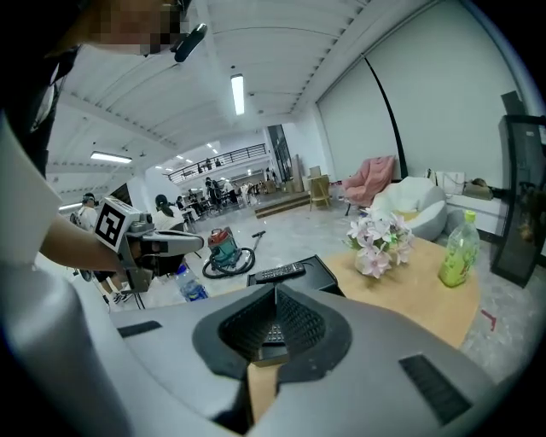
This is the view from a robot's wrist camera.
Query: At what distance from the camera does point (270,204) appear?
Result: 12.6 ft
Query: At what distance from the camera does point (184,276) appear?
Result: 1.0 ft
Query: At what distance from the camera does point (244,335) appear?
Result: 0.2 ft
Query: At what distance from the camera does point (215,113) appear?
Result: 7.8 ft
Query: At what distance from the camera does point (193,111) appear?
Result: 6.5 ft
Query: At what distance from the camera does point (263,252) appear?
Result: 5.4 ft
